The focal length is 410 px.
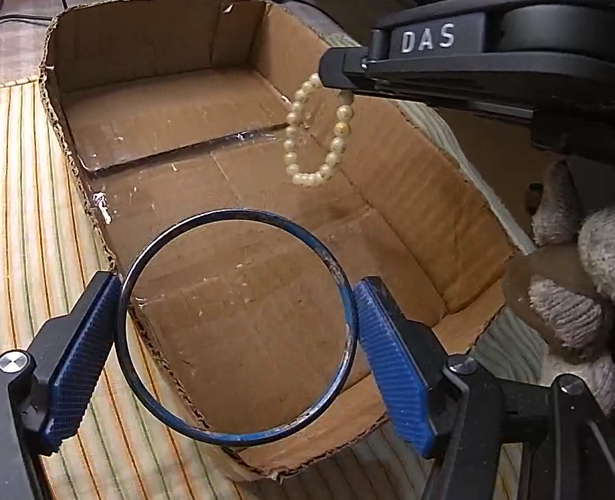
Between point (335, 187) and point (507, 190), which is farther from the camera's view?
point (507, 190)

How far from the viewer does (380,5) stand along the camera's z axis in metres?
1.45

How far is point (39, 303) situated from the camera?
15.9 centimetres

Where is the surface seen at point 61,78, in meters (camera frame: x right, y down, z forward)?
(-0.155, -0.106, 0.212)

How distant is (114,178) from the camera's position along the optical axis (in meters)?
0.20

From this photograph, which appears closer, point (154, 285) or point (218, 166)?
point (154, 285)

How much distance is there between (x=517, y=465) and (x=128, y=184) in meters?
0.28

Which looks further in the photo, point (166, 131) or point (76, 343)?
point (166, 131)

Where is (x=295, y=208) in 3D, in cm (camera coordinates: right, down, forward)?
(-0.7, -2.4, 23.7)

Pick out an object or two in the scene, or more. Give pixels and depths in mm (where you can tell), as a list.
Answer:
- bead bracelet (317, 134)
- dark blue bangle (322, 255)
- open cardboard box (166, 67): 260 mm

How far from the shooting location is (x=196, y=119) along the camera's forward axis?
0.812 ft

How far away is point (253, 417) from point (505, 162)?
1.11 meters

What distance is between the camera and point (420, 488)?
0.18 metres

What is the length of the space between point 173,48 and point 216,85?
1.63 inches

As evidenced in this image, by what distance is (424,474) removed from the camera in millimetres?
181

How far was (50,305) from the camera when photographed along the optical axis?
16.1cm

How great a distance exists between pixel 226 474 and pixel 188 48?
0.27m

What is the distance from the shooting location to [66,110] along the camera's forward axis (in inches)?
8.36
